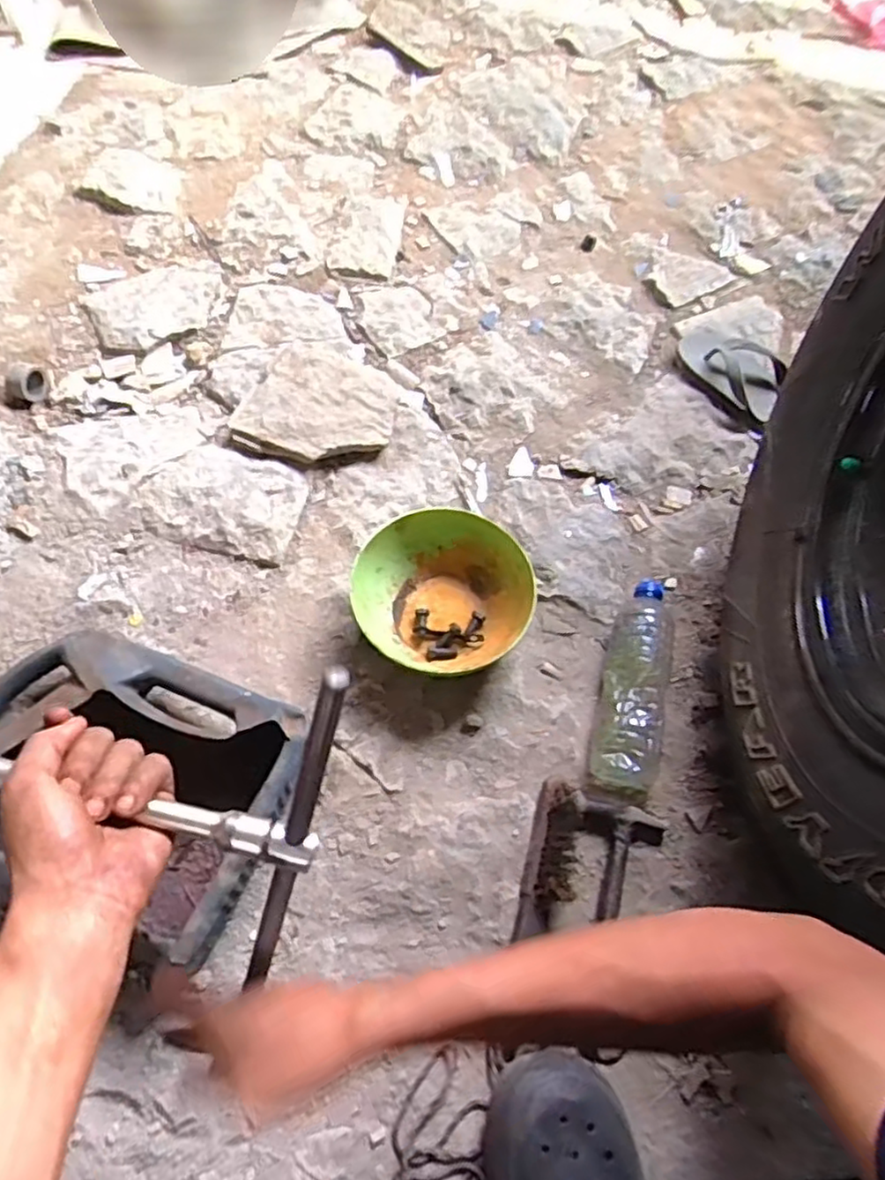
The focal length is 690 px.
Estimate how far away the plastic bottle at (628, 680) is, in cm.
74.2
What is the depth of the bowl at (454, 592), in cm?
76.6
